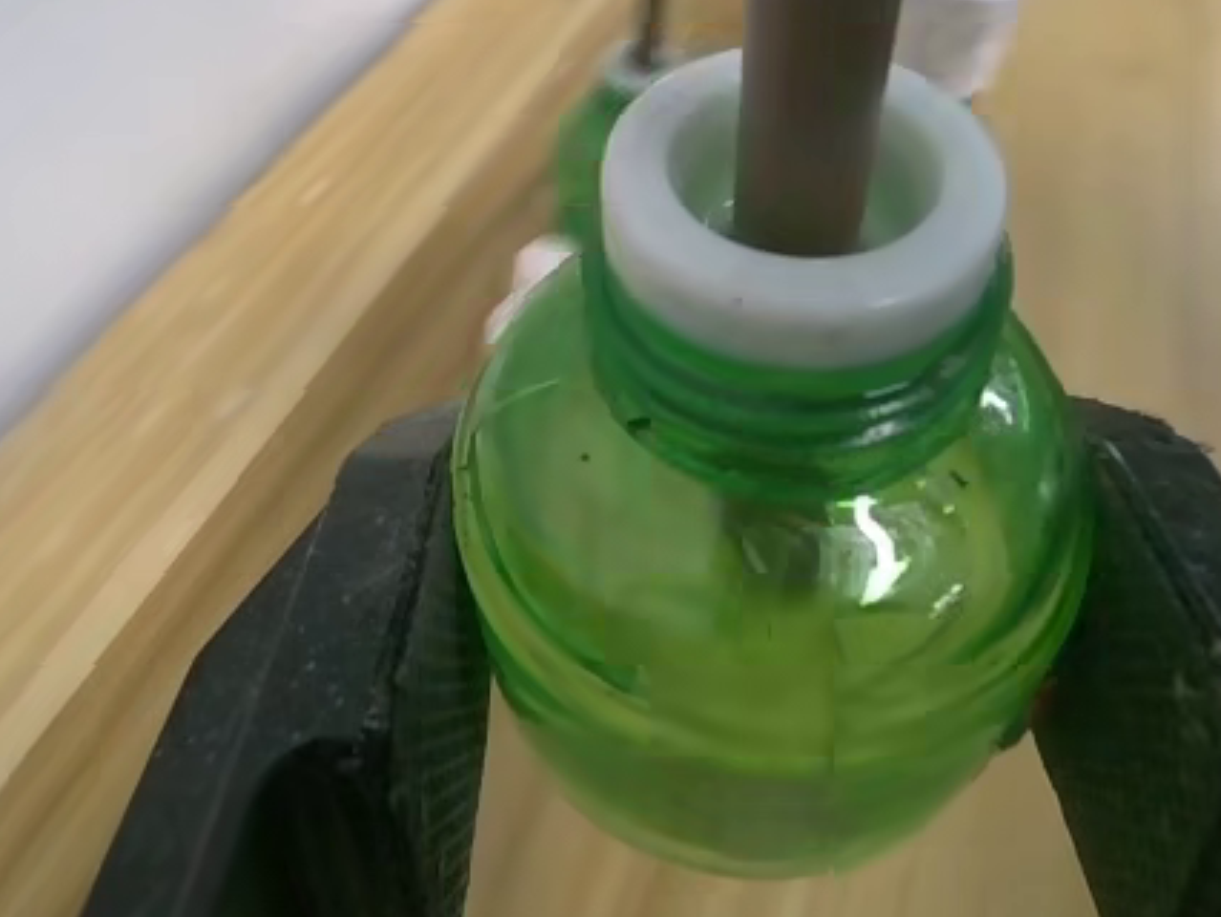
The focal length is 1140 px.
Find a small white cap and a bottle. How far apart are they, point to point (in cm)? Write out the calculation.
Small white cap: at (760, 308), depth ≈ 5.8 cm
Bottle: at (775, 508), depth ≈ 6.5 cm
Gap across the image ≈ 1.1 cm
Depth gap = 6.5 - 5.8 = 0.7 cm
Straight-line distance = √(gap across the image² + depth gap²) = √(1.1² + 0.7²) = 1.3 cm
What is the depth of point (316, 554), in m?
0.069
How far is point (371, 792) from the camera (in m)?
0.059
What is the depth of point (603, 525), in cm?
6.7
